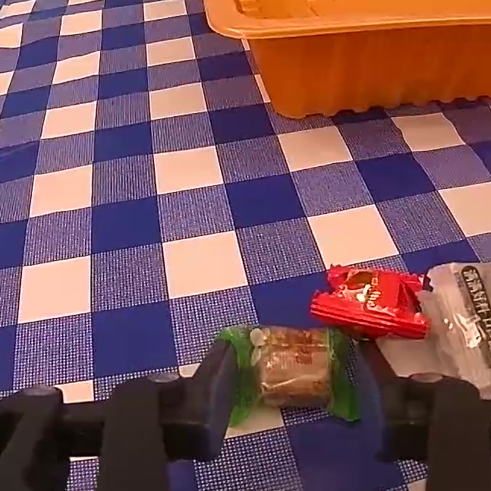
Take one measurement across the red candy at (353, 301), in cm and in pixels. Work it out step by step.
True size ≈ 3.1 cm
Edge pixels: (312, 298), (417, 306)
Apparent size = sqrt((417 - 312)^2 + (306 - 298)^2) = 105 px
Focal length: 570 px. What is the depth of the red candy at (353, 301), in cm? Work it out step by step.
Distance = focal length * true size / apparent size = 570 * 3.1 / 105 = 16.8 cm
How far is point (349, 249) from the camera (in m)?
0.209
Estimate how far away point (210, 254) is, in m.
0.208
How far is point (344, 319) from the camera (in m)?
0.160
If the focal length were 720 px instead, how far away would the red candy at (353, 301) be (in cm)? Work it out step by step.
Distance = focal length * true size / apparent size = 720 * 3.1 / 105 = 21.3 cm
